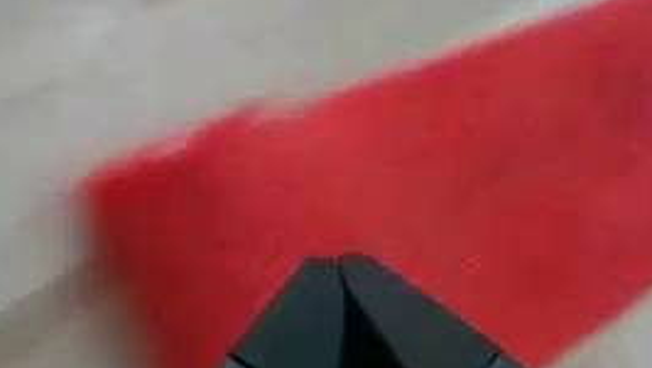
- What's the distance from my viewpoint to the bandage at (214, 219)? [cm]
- 17.6cm
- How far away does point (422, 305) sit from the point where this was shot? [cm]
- 8.9cm
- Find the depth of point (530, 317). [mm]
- 235mm
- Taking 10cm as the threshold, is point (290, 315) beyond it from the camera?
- No
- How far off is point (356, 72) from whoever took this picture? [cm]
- 21.2cm
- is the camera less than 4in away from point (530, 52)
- No
